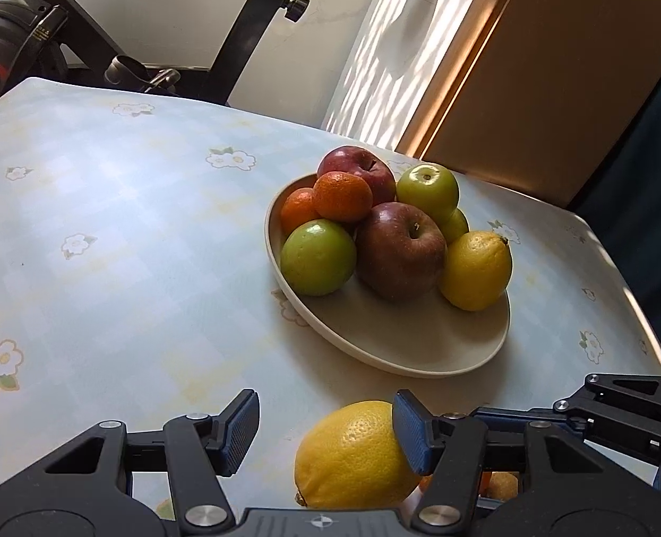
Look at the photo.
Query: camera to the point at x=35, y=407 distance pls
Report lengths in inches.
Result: 5.9
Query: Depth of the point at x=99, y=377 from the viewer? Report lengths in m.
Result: 0.177
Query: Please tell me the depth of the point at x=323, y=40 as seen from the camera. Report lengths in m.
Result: 0.922
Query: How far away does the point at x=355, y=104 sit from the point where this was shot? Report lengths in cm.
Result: 84.6
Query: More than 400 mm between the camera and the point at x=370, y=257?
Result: no
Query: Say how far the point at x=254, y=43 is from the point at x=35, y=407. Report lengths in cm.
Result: 70.9
